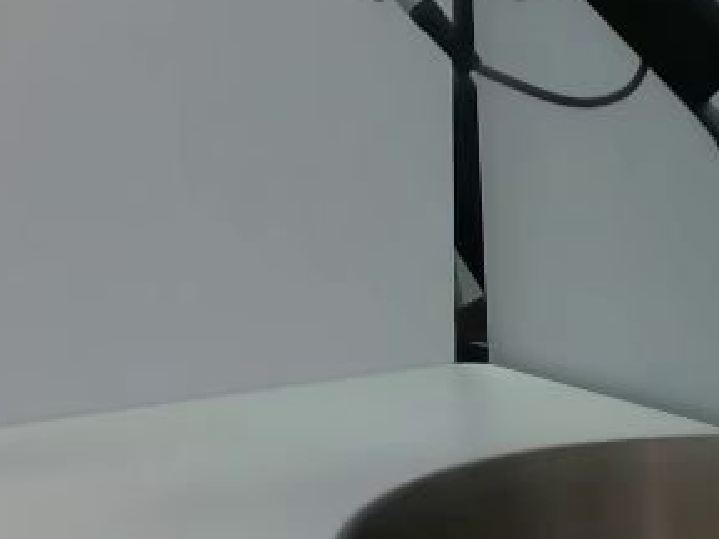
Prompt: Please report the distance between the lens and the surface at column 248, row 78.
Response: 92.7 centimeters from the camera.

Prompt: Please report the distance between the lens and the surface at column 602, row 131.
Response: 88.0 centimeters from the camera.

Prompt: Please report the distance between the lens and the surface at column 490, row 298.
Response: 102.5 centimeters from the camera.

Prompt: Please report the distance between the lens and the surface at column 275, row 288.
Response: 95.6 centimeters from the camera.

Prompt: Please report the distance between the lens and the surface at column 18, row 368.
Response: 89.3 centimeters from the camera.

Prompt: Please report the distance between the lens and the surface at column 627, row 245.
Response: 87.3 centimeters from the camera.

